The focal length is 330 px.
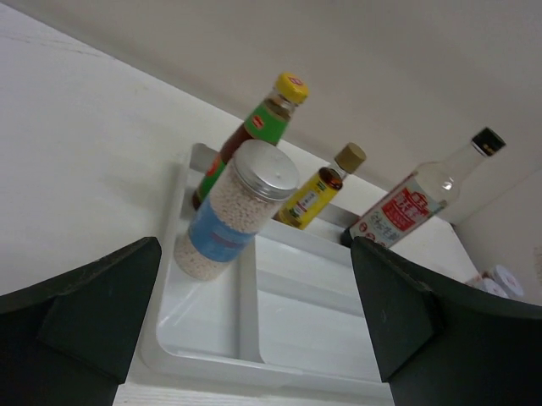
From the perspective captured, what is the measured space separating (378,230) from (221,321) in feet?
0.855

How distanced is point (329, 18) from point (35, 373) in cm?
59.0

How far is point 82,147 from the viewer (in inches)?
14.71

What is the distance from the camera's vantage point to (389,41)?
21.92 inches

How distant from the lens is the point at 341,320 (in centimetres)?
41.9

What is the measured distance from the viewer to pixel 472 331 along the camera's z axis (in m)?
0.062

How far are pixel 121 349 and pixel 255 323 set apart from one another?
0.208m

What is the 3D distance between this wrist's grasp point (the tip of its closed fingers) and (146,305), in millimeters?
52

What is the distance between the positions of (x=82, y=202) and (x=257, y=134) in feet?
0.620

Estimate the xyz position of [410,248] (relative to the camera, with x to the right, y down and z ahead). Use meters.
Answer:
(0.288, 0.080, 0.650)

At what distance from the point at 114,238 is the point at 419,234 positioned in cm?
62.1

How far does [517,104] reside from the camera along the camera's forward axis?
64.9 cm

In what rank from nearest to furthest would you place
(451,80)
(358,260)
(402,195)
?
(358,260) < (402,195) < (451,80)

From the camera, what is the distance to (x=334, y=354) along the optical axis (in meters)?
0.376

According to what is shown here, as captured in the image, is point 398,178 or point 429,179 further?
point 398,178

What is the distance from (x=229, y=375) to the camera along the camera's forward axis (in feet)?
0.921

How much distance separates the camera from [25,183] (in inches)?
12.22

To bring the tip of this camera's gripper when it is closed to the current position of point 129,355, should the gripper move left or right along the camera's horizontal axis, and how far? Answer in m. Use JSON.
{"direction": "left", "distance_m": 0.044}

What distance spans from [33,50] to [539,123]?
915mm

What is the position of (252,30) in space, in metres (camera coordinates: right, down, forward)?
(-0.020, -0.291, 0.536)

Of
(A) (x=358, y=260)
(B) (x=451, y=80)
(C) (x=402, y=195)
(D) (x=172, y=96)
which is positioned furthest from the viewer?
(B) (x=451, y=80)

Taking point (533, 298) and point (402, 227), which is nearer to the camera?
point (402, 227)

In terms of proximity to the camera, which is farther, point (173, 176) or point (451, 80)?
point (451, 80)

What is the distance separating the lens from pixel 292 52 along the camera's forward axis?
1.855ft

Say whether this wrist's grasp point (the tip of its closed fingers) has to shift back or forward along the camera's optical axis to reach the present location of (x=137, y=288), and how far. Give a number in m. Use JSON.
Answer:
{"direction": "back", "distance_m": 0.024}

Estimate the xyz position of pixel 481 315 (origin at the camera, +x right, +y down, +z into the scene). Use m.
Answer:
(0.040, 0.020, 0.060)

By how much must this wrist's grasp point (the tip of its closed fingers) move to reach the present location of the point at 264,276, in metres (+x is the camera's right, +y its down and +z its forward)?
(0.005, 0.059, 0.214)
